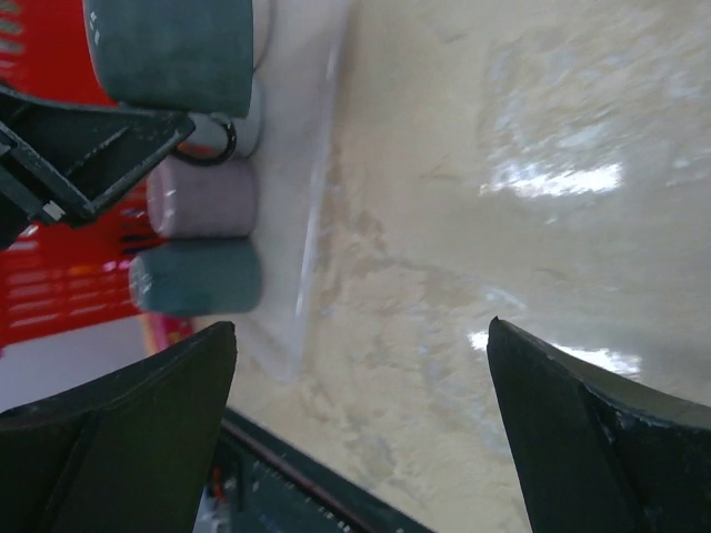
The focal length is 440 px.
(1) Estimate how far from the lens the point at (399, 383) is.
A) 163 mm B) 86 mm C) 309 mm D) 45 mm
Solution: C) 309 mm
(2) Which lies at a shorter distance from the camera: the point at (421, 34) or the point at (286, 499)?
A) the point at (421, 34) B) the point at (286, 499)
Solution: A) the point at (421, 34)
(3) Estimate the camera's range to the point at (111, 358).
A) 1306 mm B) 778 mm
Solution: B) 778 mm
(4) What distance is the point at (418, 513) from the camera at?
A) 302 mm B) 434 mm
Solution: A) 302 mm
(5) Compared with the point at (460, 288), is the point at (229, 257) farther from the camera?
A) No B) Yes
Solution: B) Yes
